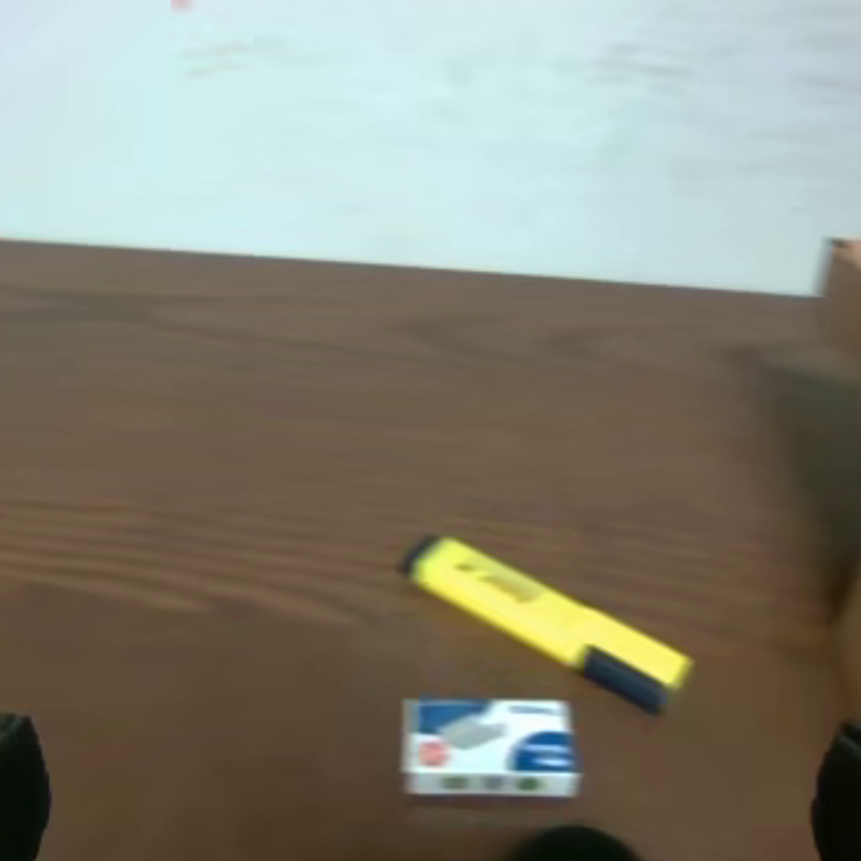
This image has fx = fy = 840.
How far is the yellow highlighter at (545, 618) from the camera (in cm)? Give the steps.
Physical span ≈ 11.3 cm
Edges: (415, 550), (676, 687)
Apparent span = √((676 - 415)² + (687 - 550)²) = 295 px
Depth = focal length × physical span / apparent span = 840 × 11.3 / 295 = 32.2 cm
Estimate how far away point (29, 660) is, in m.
0.308
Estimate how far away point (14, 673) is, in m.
0.302
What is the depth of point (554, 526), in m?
0.383
